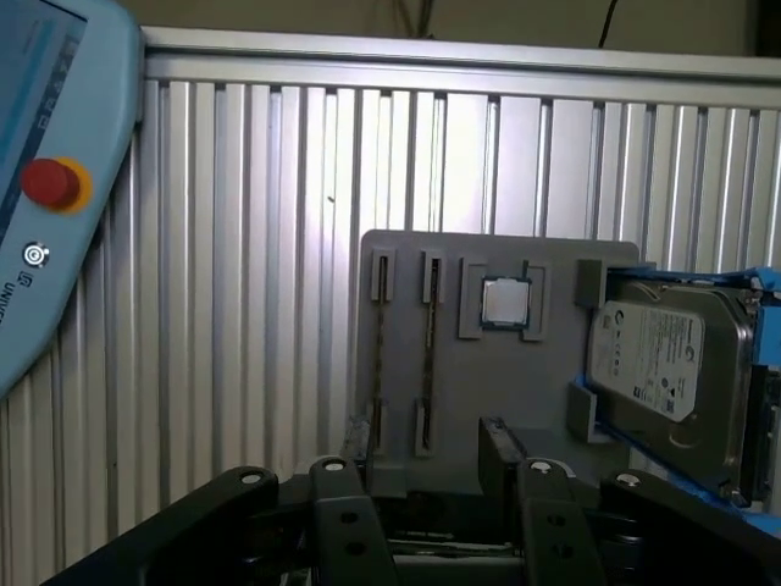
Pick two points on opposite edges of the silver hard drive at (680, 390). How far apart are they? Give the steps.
Actual span: about 9.9 cm
Edges: (674, 469), (689, 283)
Span in the image = sqrt((689 - 674)^2 + (469 - 283)^2) = 187 px
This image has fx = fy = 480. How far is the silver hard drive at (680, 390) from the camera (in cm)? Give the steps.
Depth = focal length * actual span / span in the image = 480 * 9.9 / 187 = 25.4 cm
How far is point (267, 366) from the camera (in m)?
0.362
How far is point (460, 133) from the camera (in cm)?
35.2
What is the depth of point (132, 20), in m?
0.311
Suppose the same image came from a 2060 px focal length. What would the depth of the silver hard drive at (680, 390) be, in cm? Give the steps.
Depth = focal length * actual span / span in the image = 2060 * 9.9 / 187 = 109.1 cm
